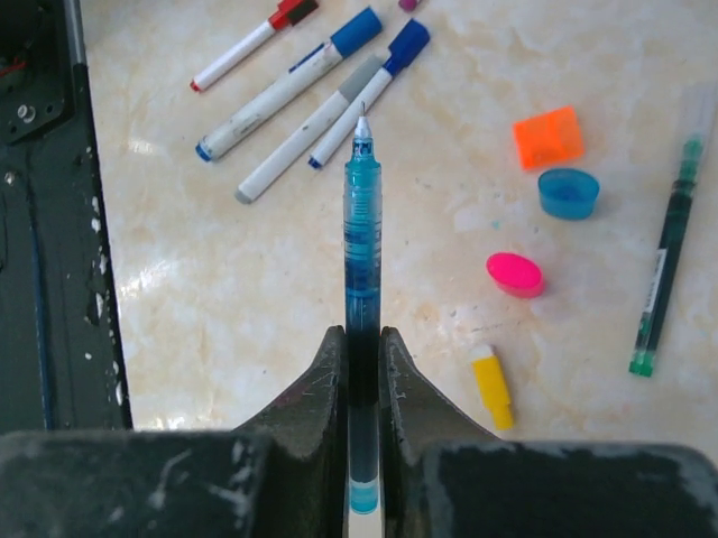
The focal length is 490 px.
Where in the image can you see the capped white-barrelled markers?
(281, 95)

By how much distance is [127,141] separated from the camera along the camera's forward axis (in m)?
0.37

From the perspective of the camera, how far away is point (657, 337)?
0.694 ft

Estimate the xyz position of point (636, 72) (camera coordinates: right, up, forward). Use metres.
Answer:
(0.142, 0.101, 0.241)

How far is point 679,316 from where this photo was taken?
0.705ft

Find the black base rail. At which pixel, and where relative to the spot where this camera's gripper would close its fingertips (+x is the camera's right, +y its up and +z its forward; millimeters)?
(30, 224), offset (-257, 56, 235)

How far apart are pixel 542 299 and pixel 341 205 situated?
12.7 centimetres

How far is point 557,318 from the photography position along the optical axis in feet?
0.77

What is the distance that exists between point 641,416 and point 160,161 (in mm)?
336

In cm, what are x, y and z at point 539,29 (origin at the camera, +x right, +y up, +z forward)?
(10.0, 13.3, 26.4)

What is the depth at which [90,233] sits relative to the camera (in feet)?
1.19

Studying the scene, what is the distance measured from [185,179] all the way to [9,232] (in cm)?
16.6

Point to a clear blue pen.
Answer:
(361,224)

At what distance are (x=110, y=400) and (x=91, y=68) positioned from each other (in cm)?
26.4

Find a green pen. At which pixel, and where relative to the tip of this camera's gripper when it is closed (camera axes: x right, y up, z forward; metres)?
[669,263], offset (0.139, 0.024, 0.065)

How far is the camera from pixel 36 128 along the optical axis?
15.53 inches

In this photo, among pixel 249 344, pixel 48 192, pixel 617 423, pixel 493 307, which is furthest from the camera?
pixel 48 192

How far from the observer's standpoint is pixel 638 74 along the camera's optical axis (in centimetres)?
24.0

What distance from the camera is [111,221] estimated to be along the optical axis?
36.0 centimetres

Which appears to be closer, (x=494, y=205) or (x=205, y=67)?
(x=494, y=205)

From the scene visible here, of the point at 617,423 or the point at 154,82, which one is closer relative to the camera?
the point at 617,423
